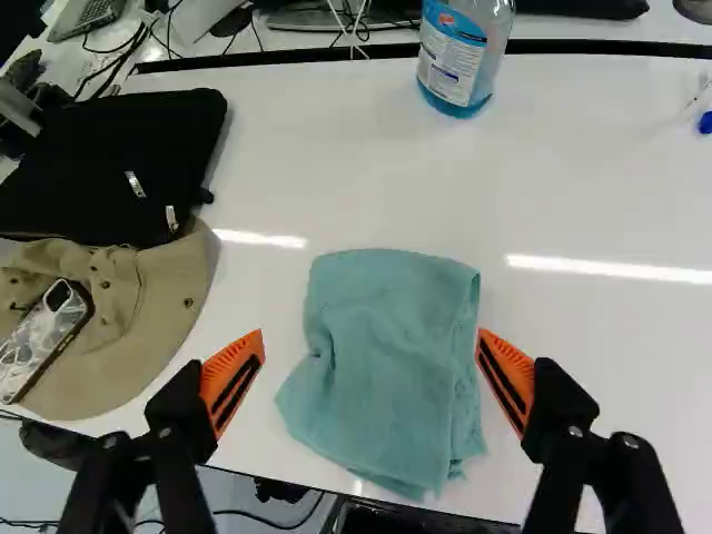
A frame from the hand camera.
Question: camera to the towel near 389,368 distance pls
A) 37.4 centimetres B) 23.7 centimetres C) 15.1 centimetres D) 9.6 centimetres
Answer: B

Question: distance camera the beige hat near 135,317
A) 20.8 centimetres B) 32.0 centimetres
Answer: B

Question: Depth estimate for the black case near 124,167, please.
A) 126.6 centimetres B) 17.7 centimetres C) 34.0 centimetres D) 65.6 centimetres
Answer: C

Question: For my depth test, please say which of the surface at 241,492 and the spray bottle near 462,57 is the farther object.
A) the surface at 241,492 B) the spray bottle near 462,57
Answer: A

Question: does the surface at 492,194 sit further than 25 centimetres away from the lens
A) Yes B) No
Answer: A

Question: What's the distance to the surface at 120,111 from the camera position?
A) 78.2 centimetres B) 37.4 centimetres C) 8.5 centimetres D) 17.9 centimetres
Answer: B

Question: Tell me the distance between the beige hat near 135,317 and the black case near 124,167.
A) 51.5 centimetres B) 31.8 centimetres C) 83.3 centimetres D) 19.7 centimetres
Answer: D

